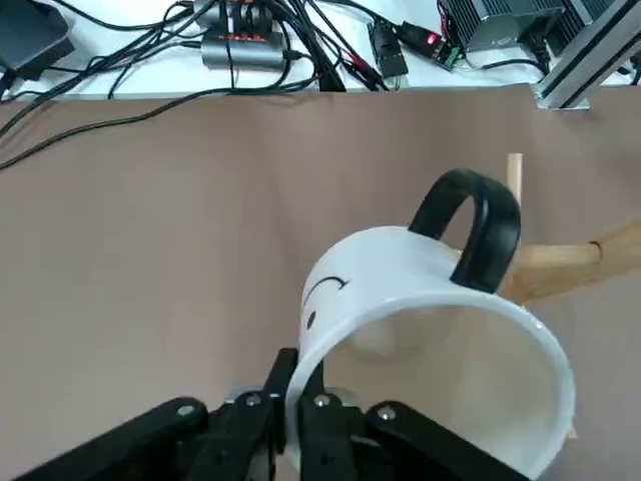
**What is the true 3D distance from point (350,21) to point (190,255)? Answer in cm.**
Roughly 37.1 centimetres

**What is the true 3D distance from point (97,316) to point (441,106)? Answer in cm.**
Roughly 44.0 centimetres

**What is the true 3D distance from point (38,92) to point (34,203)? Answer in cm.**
Roughly 13.5 centimetres

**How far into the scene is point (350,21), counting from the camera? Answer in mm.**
Roughly 511 millimetres

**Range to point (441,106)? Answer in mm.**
Roughly 473 millimetres

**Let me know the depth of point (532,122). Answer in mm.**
Roughly 478 millimetres

